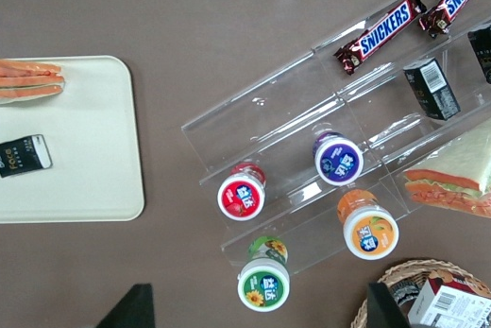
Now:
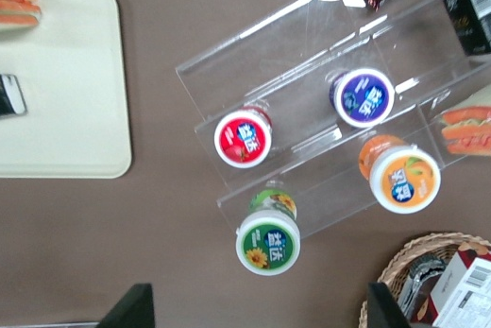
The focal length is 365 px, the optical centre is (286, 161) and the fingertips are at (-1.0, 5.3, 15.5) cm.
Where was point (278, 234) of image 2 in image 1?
[271, 279]
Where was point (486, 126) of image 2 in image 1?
[436, 186]
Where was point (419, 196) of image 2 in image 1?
[382, 245]
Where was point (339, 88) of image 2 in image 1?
[318, 154]
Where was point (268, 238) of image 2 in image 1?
[264, 282]
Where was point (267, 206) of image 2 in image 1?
[262, 254]
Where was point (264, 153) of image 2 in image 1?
[259, 208]
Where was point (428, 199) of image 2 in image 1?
[390, 248]
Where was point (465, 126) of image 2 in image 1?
[421, 183]
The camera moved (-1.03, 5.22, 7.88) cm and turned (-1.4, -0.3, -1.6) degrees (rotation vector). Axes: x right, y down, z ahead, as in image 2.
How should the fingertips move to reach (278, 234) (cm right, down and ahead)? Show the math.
Same point in image 1: (271, 279)
Lens distortion: small
Without the rotation = (271, 279) rotated by (1.4, 0.3, 1.6) degrees = (270, 269)
Disparity in y = 269 - 234 = 35 px
Pixels from centre = 269 - 161 = 108 px
Depth = (focal length * move down - pixels from centre * move ahead) / disparity = (365 * 5.22 - 108 * 7.88) / 35 = (1905.3 - 851.04) / 35 = 1054.26 / 35 = 30.1 cm
Right of the camera = (x - centre x) * depth / focal length = (278 - 286) * 30.1 / 365 = -0.7 cm
Down from the camera = (y - centre y) * depth / focal length = (234 - 161) * 30.1 / 365 = 6.0 cm
Offset = (right, down, depth) - fingertips = (-0.7, 6.0, 30.1) - (-1.0, 5.3, 15.5) = (0.3, 0.7, 14.6) cm
Between the fingers? no
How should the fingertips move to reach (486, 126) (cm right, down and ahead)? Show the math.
Same point in image 1: (436, 186)
Lens distortion: small
Without the rotation = (436, 186) rotated by (1.4, 0.3, 1.6) degrees = (437, 181)
Disparity in y = 181 - 126 = 55 px
Pixels from centre = 181 - 161 = 20 px
Depth = (focal length * move down - pixels from centre * move ahead) / disparity = (365 * 5.22 - 20 * 7.88) / 55 = (1905.3 - 157.6) / 55 = 1747.7 / 55 = 31.8 cm
Right of the camera ≈ 17.6 cm
Down from the camera ≈ -3.1 cm
Offset = (right, down, depth) - fingertips = (17.6, -3.1, 31.8) - (-1.0, 5.3, 15.5) = (18.6, -8.4, 16.3) cm
Between the fingers? no
